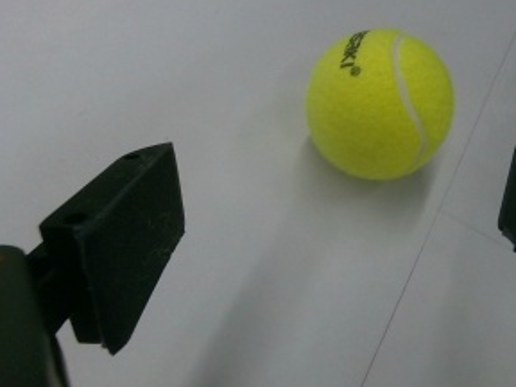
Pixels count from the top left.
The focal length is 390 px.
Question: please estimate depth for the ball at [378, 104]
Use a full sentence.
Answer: The range from the camera to the ball at [378, 104] is 14.8 cm.

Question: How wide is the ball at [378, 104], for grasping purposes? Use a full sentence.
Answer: From the image, the width of the ball at [378, 104] is estimated at 6.0 cm.

